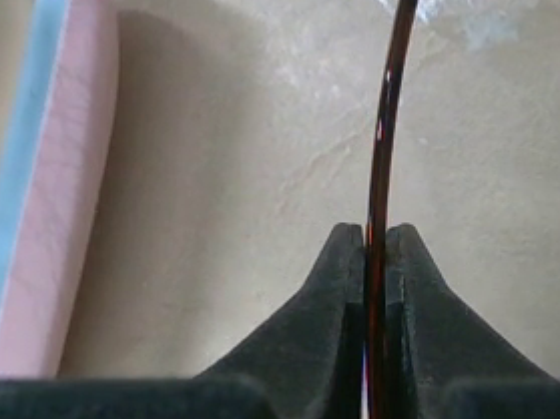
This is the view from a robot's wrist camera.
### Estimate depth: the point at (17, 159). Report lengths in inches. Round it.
9in.

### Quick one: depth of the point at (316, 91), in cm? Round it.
The depth is 21cm.

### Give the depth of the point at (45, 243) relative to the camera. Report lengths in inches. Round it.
Looks like 7in.

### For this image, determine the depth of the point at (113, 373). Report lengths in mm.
The depth is 240mm.

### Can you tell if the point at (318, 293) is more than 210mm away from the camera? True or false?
False

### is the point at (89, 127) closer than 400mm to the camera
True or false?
True

